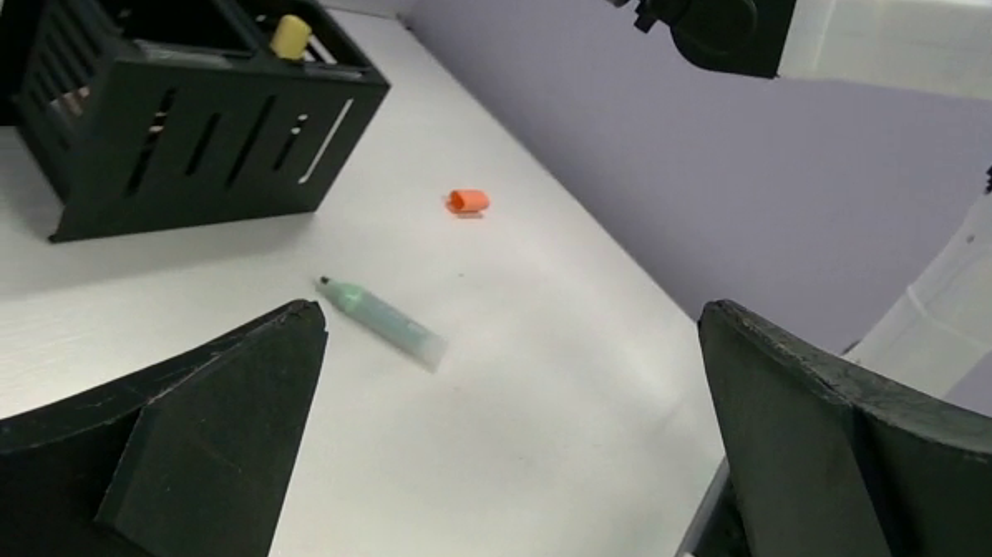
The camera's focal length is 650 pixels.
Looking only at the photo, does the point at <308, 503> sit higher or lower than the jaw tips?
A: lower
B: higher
A
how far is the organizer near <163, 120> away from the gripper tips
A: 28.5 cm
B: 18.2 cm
A
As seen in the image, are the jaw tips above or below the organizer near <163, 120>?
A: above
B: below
B
